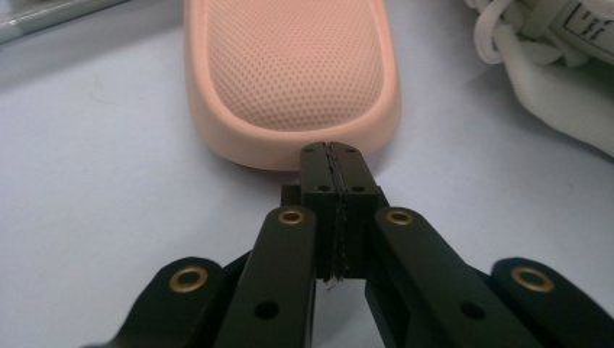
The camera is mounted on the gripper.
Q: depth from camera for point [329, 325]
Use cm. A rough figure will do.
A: 10 cm
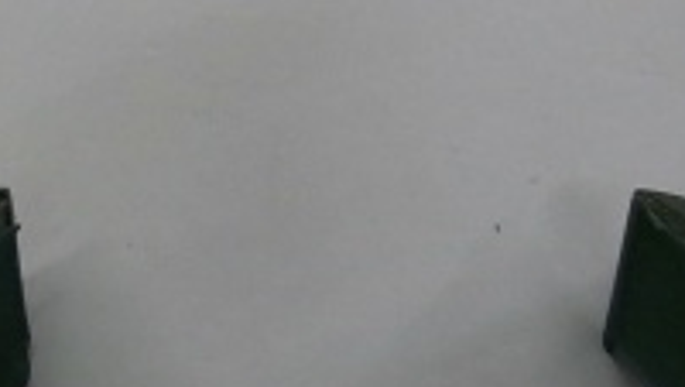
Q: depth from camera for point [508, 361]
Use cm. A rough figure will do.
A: 10 cm
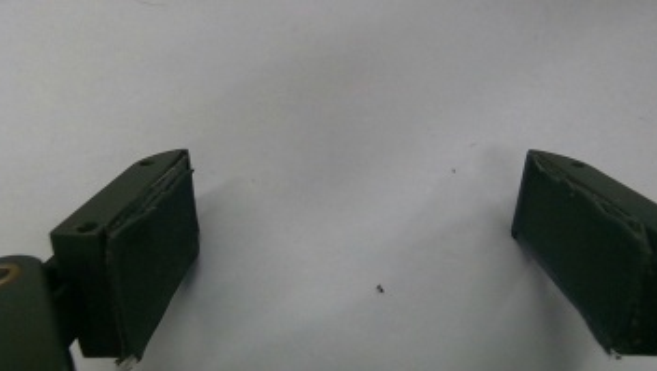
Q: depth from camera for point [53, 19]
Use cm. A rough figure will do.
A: 13 cm
